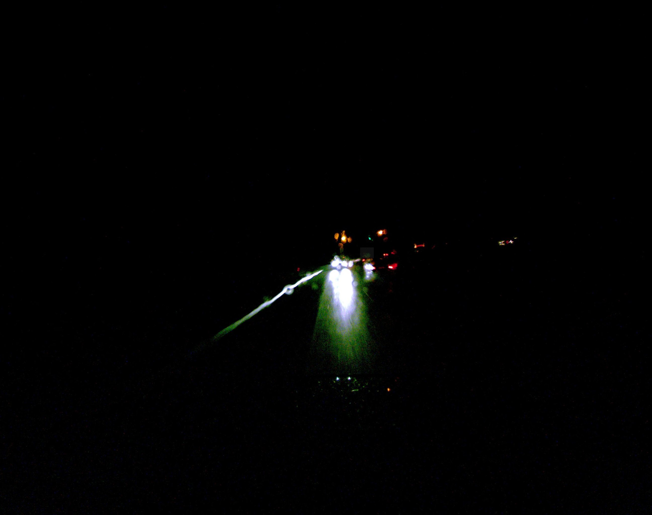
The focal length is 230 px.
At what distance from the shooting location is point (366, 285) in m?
12.7

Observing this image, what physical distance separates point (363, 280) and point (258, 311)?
9.63 metres

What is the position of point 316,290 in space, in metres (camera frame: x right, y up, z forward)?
(-0.57, -1.59, 12.04)

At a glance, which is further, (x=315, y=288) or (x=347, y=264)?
(x=347, y=264)

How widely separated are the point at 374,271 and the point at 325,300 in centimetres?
808

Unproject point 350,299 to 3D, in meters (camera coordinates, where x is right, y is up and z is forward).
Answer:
(0.90, -1.50, 8.85)

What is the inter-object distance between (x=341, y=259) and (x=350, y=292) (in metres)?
22.8

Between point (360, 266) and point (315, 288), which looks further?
point (360, 266)

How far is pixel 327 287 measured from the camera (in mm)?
12694

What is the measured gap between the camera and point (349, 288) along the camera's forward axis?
11757 mm

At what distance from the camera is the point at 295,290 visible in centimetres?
1253

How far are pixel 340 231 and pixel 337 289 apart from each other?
226 feet

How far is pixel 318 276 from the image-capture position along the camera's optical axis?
2116 cm

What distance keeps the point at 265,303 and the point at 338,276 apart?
11.0 meters

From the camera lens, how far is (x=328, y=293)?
1065 centimetres

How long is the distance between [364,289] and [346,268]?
66.1ft

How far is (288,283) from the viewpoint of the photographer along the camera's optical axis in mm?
14529

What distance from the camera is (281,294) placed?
10196 mm

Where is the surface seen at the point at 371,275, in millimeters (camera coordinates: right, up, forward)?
(3387, -1197, 17349)

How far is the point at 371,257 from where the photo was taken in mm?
44321
